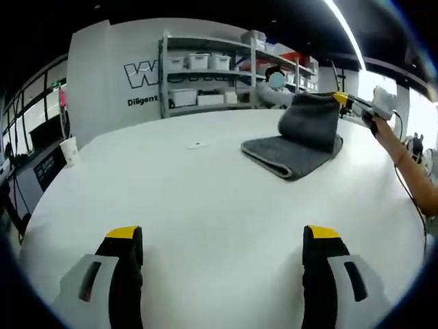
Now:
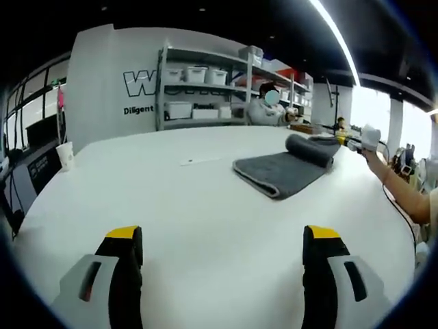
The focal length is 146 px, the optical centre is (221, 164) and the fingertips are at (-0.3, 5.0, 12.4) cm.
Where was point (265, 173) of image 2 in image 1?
[276, 153]
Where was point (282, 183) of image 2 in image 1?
[294, 164]
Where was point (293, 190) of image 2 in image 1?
[306, 170]
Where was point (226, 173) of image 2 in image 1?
[234, 154]
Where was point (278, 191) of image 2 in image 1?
[291, 171]
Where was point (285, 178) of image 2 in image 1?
[297, 158]
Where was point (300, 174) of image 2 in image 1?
[312, 154]
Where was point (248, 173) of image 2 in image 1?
[257, 153]
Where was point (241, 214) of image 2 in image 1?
[252, 196]
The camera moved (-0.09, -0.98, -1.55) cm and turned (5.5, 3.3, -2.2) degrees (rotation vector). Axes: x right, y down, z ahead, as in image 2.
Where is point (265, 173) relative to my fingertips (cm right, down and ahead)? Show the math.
Same point in image 1: (276, 153)
Lens distortion: small
Without the rotation = (276, 153) rotated by (-5.5, -3.3, 2.2) degrees = (267, 169)
Disparity in y = 169 - 173 = -4 px, too small to triangulate
Depth ≈ 30.7 cm
Right of the camera ≈ 9.6 cm
Down from the camera ≈ 1.8 cm
From the fingertips = (right, down, depth) - fingertips = (9.6, 1.8, 30.7) - (-0.3, 5.0, 12.4) = (9.9, -3.2, 18.3) cm
Would closing now pinch that exact spot? no
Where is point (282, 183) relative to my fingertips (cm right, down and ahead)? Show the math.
Same point in image 1: (294, 164)
Lens distortion: small
Without the rotation = (294, 164) rotated by (-5.5, -3.3, 2.2) degrees = (284, 180)
Disparity in y = 180 - 183 = -3 px, too small to triangulate
Depth ≈ 26.1 cm
Right of the camera ≈ 11.7 cm
Down from the camera ≈ 3.6 cm
From the fingertips = (right, down, depth) - fingertips = (11.7, 3.6, 26.1) - (-0.3, 5.0, 12.4) = (12.0, -1.4, 13.7) cm
Would closing now pinch that exact spot? no
